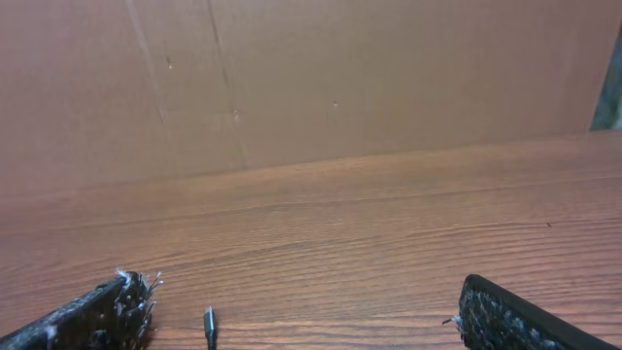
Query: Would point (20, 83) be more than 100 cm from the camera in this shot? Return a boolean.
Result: False
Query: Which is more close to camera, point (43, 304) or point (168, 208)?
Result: point (43, 304)
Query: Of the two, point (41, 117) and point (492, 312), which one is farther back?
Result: point (41, 117)
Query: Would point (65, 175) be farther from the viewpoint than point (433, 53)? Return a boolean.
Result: True
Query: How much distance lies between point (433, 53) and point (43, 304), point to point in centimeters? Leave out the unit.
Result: 66.9
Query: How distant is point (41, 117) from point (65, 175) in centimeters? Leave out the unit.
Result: 13.0
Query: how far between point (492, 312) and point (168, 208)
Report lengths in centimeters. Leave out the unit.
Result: 54.9
